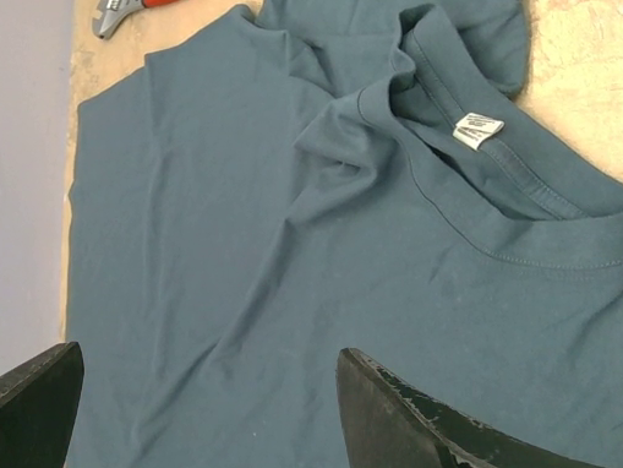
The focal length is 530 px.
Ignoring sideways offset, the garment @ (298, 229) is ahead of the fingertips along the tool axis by 21.1 cm.
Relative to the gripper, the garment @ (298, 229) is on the right.
